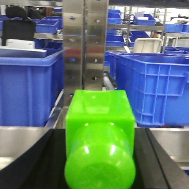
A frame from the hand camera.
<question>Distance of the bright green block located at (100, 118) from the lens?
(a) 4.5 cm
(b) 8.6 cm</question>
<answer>(b)</answer>
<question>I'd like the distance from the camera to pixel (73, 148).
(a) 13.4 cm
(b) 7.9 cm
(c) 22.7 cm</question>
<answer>(b)</answer>
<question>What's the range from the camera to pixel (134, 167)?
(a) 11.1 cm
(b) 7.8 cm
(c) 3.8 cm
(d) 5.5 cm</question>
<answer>(b)</answer>
